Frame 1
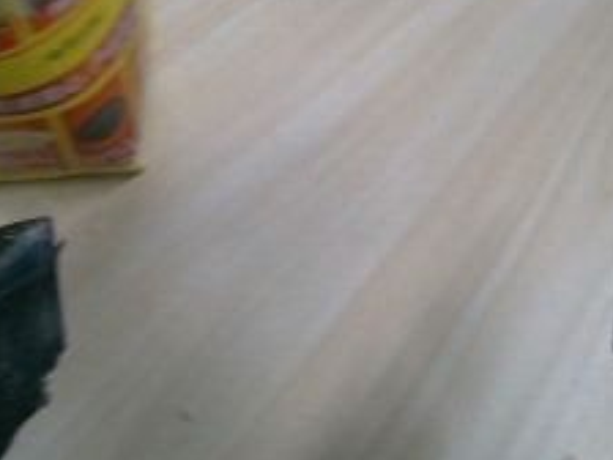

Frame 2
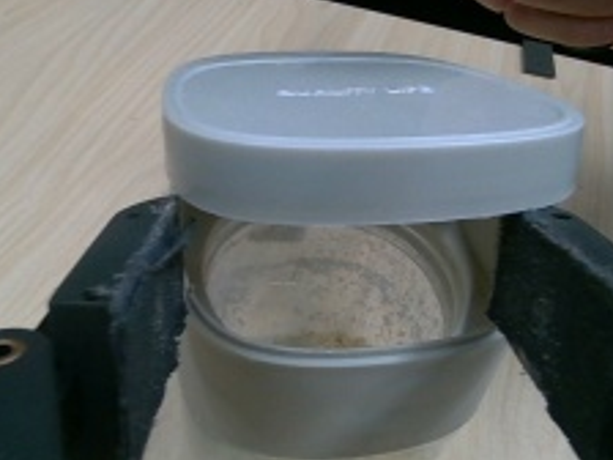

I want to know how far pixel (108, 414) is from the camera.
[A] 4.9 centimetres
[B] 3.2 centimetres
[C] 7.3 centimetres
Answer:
[C]
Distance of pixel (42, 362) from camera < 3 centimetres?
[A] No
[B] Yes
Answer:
[A]
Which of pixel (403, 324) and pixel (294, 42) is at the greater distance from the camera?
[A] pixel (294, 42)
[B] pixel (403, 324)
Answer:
[A]
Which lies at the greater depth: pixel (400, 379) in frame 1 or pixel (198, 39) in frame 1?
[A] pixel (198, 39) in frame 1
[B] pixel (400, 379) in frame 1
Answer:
[A]
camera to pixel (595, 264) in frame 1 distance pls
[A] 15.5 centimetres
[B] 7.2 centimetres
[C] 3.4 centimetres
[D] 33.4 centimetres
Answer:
[A]
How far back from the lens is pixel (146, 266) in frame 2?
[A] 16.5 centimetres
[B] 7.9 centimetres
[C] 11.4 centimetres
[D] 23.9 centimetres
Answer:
[B]
